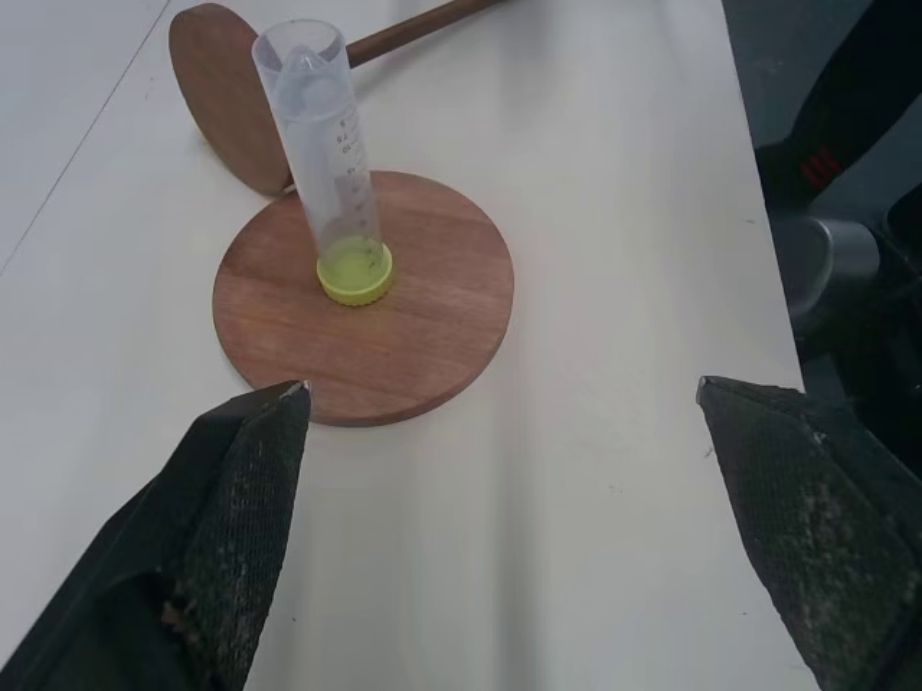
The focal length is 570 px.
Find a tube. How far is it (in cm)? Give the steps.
Position in the image: (329, 159)
Edge pixels: (291, 169), (365, 154)
Apparent span = √((365 − 291)² + (169 − 154)²) = 76 px
Actual span ≈ 2.7 cm
Depth = focal length × actual span / apparent span = 570 × 2.7 / 76 = 20.2 cm
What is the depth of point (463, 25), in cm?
37.6
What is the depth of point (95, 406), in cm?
25.0
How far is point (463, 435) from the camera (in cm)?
24.2
